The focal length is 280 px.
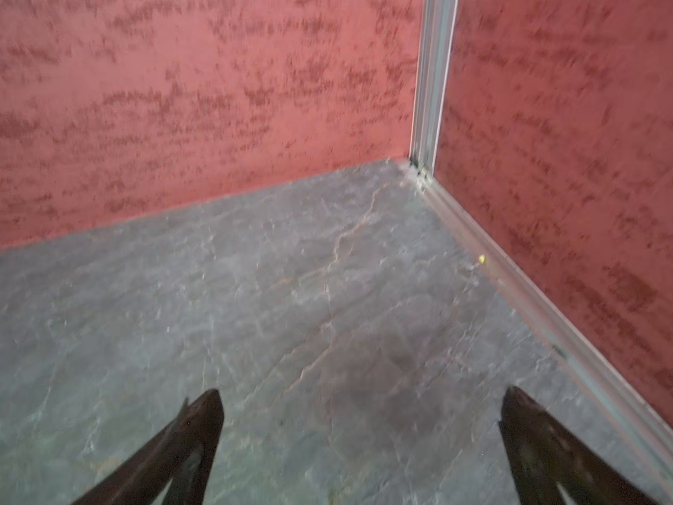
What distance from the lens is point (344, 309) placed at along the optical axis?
0.284 metres

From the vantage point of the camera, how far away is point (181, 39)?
32.1 centimetres

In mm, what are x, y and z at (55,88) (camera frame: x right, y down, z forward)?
(-299, -165, 322)

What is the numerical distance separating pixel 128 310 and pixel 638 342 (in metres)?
0.487

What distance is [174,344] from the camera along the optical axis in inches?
10.97

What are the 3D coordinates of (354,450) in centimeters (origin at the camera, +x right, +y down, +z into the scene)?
(1.4, 13.2, 20.5)

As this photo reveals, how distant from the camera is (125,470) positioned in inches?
2.73

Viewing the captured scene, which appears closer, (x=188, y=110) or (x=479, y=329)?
(x=479, y=329)

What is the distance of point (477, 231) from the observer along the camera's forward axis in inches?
14.99

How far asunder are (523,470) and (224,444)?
20.7 cm

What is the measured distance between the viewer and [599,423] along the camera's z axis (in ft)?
0.642

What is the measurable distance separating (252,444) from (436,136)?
450 millimetres

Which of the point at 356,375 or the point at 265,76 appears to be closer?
the point at 356,375

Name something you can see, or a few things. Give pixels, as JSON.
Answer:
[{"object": "metal strip", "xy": [570, 345]}]

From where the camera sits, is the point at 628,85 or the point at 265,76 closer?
the point at 628,85

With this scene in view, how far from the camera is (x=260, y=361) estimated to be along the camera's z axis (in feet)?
0.846

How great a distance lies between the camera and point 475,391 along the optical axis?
220 mm

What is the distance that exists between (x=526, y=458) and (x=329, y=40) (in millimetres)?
420
